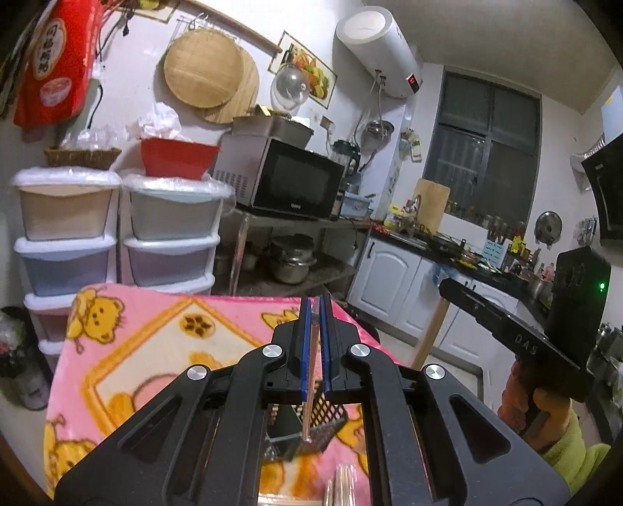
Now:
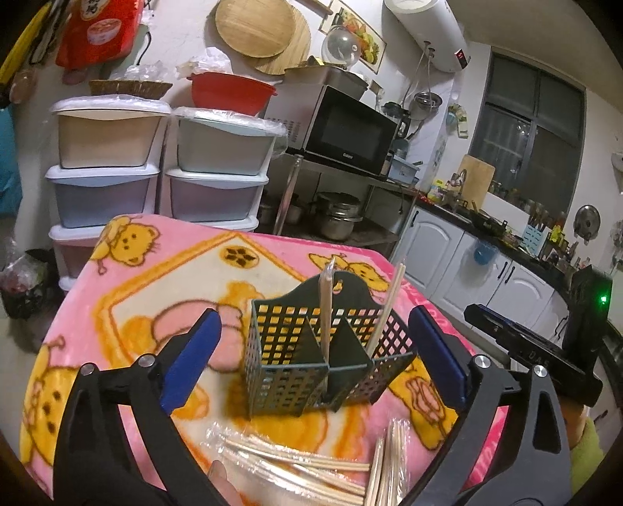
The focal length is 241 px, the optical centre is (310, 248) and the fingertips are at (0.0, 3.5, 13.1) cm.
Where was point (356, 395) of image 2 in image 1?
[306, 447]
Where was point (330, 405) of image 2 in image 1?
[284, 457]
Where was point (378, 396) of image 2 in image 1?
[326, 445]
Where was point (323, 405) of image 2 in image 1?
[278, 458]
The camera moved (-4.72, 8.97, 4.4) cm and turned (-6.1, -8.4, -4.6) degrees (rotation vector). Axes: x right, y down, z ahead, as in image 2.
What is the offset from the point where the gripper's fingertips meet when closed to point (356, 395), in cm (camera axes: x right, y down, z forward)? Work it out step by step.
Match in image 1: (306, 447)
Lens distortion: too large to triangulate
Estimated depth ≈ 25.1 cm
Right of the camera ≈ 5.6 cm
Down from the camera ≈ 18.1 cm
From the fingertips = (right, down, depth) - fingertips = (5.6, 18.1, 25.1) - (0.0, 3.5, 13.1) = (5.6, 14.6, 12.0) cm
Between the fingers? no
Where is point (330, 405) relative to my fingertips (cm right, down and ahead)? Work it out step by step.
Match in image 1: (284, 457)
Lens distortion: too large to triangulate
Estimated depth ≈ 24.6 cm
Right of the camera ≈ 2.4 cm
Down from the camera ≈ 19.1 cm
From the fingertips = (right, down, depth) - fingertips = (2.4, 19.1, 24.6) - (0.0, 3.5, 13.1) = (2.4, 15.6, 11.5) cm
Between the fingers? no
